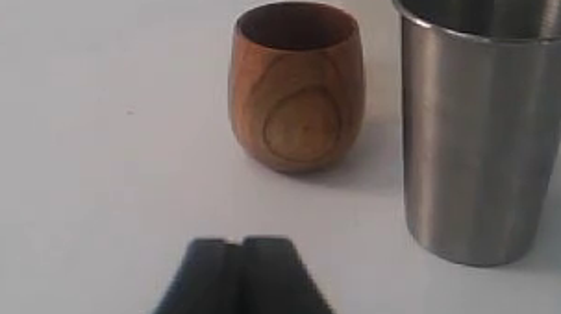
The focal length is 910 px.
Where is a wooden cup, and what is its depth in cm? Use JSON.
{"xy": [295, 82], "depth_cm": 45.9}
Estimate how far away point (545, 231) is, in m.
0.45
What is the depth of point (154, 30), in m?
0.68
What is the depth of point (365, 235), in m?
0.45
